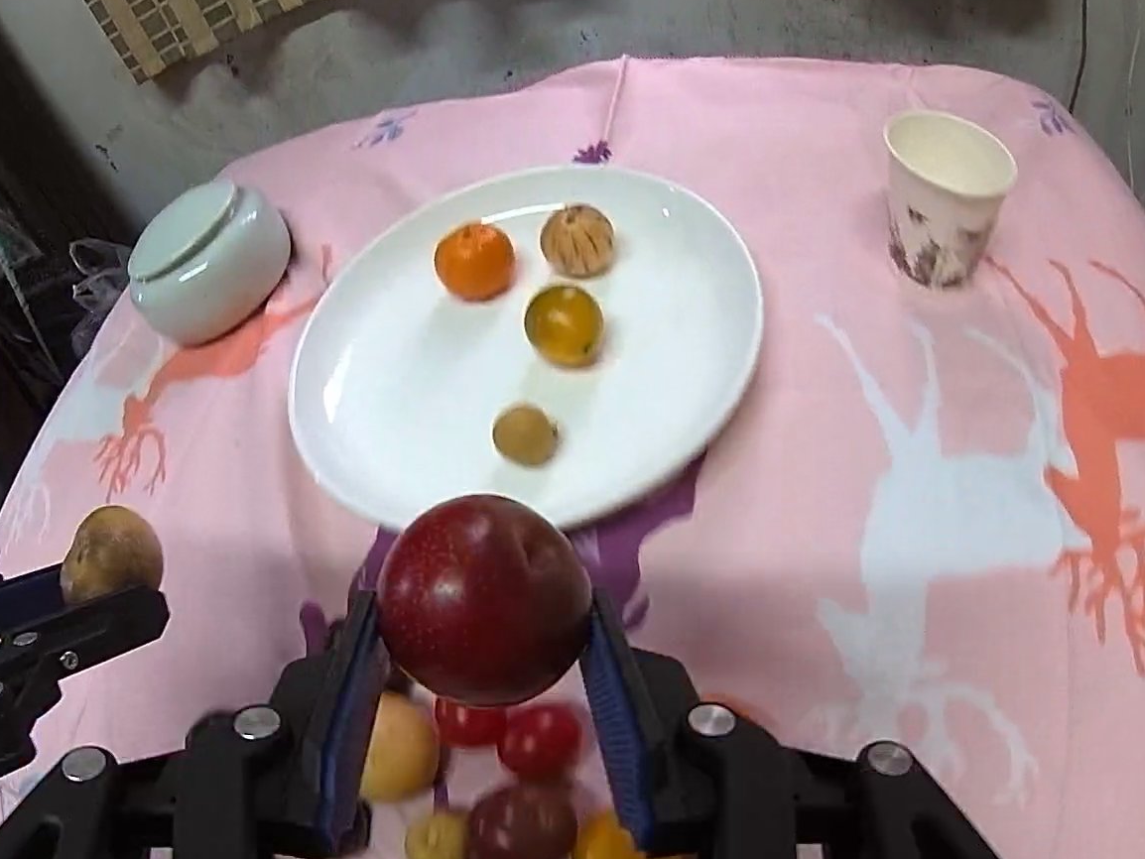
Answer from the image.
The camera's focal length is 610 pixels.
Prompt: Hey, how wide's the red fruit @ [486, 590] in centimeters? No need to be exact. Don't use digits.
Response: four centimetres

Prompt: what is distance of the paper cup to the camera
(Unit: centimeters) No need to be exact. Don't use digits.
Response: twenty-two centimetres

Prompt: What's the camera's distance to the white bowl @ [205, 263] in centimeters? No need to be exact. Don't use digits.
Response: thirty-nine centimetres

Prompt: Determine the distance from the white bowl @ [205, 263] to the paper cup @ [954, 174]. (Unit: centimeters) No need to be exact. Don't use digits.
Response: forty-seven centimetres

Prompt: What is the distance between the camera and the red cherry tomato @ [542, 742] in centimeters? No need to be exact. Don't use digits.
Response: twenty centimetres

